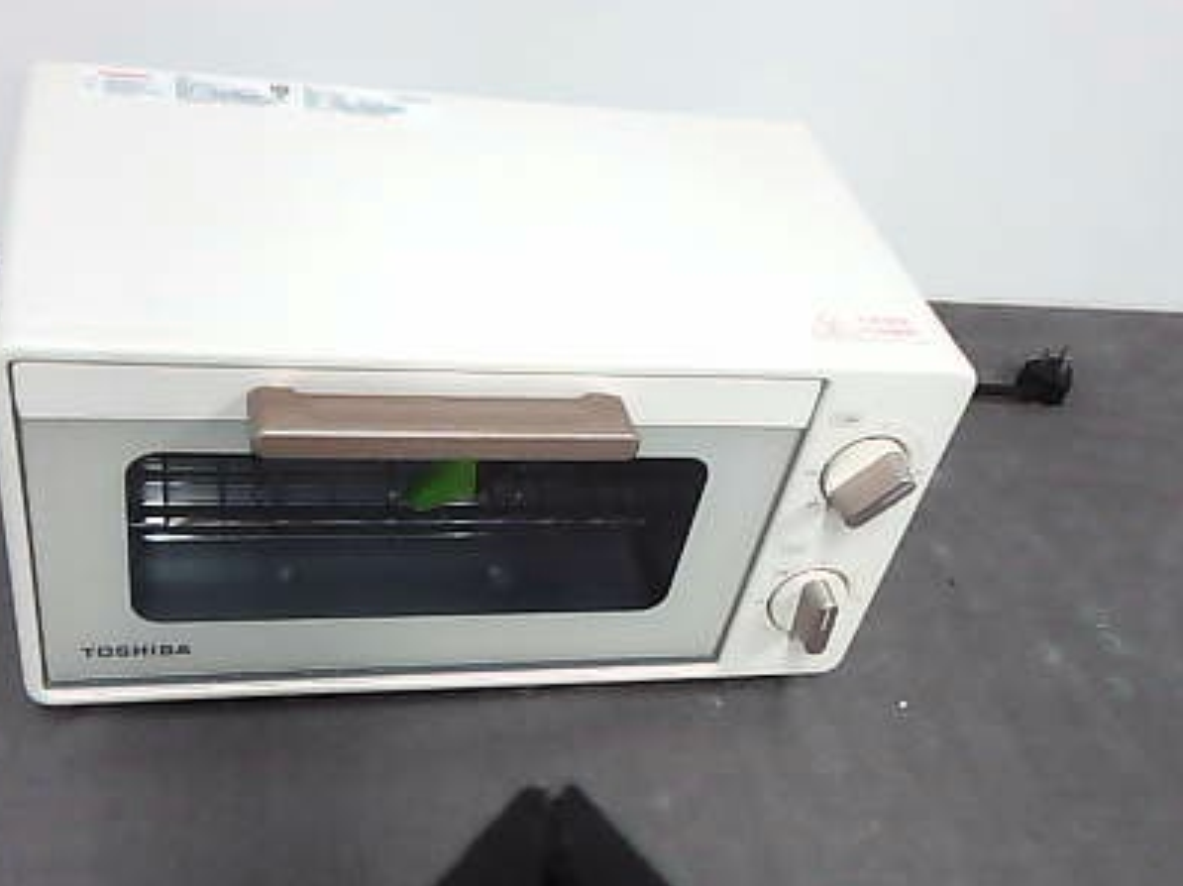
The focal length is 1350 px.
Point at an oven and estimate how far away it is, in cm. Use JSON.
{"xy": [471, 414], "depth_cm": 46.5}
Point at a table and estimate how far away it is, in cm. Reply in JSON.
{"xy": [1181, 709], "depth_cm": 71.0}
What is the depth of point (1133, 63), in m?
0.88
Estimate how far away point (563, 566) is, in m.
0.58
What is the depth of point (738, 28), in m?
0.81
